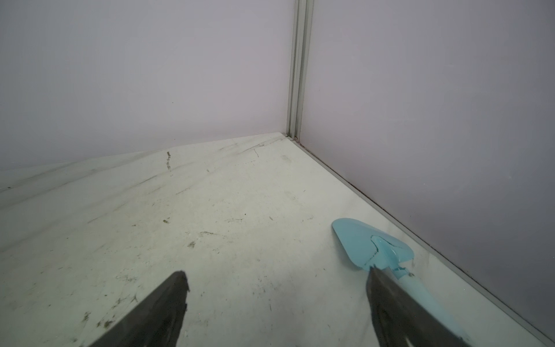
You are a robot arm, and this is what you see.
Q: Which has the larger depth value, the point at (x=380, y=121) or the point at (x=225, y=290)?
A: point at (x=380, y=121)
Q: Estimate how far from the lens the point at (x=430, y=134) is. [centimeters] Number only.
A: 27.5
Q: Check which of the point at (x=426, y=266) and the point at (x=46, y=317) is farther from the camera.
A: point at (x=426, y=266)
Q: Not the pixel distance, the real one: how far is the point at (x=426, y=266) from the point at (x=286, y=328)? [centimeters] Number only.
A: 17.3
Q: So how far away from us is the point at (x=461, y=282) in this picture? [centimeters] Number only.
A: 20.4
Q: How far is the point at (x=286, y=328) from where the picture was taken? [centimeters] Number only.
A: 16.4
